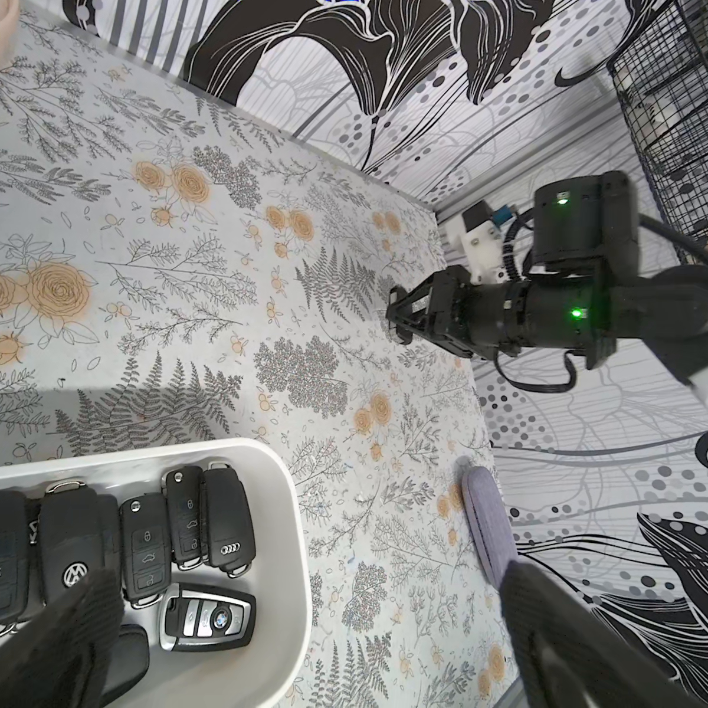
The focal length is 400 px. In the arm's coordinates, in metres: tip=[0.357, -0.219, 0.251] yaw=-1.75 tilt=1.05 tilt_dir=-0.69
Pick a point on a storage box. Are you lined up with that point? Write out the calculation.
Storage box: at (285, 490)
Going straight down, the gripper lands at: (78, 552)
Offset right in the picture ~ 0.137 m
Offset up in the picture ~ 0.038 m
Picture right, in the arm's axes = (cos(yaw), sin(yaw)) = (cos(-1.75), sin(-1.75)) = (-0.178, -0.984)
Picture up, in the arm's axes = (-sin(yaw), cos(yaw)) = (0.984, -0.178)
Move = offset right * picture right + offset up * picture up = 0.137 * (-0.178, -0.984) + 0.038 * (0.984, -0.178) = (0.013, -0.142) m
Goal = tip + move = (0.357, -0.219) + (0.013, -0.142) = (0.370, -0.361) m
Length of the move = sqrt(0.013**2 + (-0.142)**2) = 0.143 m
Lined up (within 0.02 m)? 0.143 >= 0.02, so no
